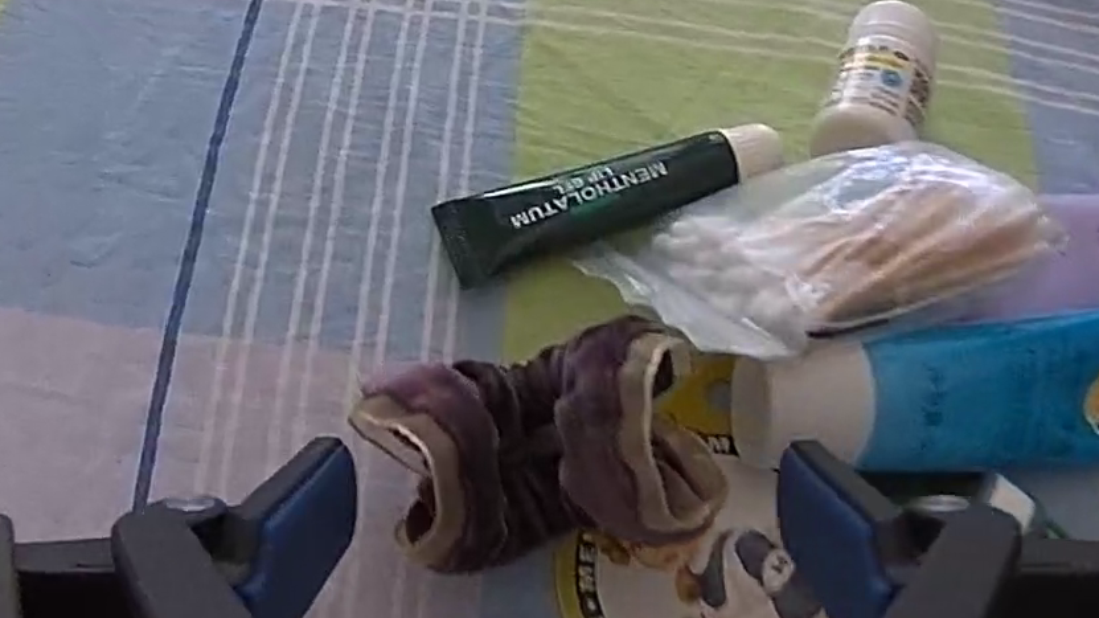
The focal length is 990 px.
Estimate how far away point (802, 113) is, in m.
0.258
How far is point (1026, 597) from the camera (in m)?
0.088
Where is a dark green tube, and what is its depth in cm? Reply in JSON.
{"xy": [603, 207], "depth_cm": 22.2}
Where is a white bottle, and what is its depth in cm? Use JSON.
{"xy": [876, 74], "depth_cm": 23.4}
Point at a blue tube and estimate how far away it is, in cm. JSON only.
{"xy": [1001, 408], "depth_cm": 19.4}
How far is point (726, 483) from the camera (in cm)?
20.0
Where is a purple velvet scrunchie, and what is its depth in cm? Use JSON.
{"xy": [536, 458], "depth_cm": 16.0}
